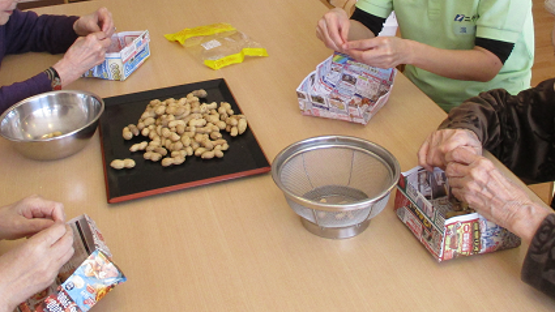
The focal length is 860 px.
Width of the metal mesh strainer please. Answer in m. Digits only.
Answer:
0.23
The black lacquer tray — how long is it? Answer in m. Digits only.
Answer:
0.32
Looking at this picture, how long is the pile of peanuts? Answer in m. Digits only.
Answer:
0.30
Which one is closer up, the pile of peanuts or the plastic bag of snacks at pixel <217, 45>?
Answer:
pile of peanuts
